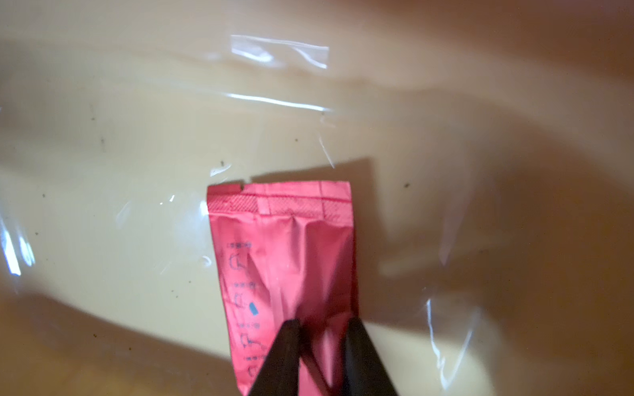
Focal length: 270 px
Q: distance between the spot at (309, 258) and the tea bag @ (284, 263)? 0.3 inches
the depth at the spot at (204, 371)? 5.3 inches
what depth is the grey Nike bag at Not visible
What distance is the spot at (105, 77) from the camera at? 3.8 inches
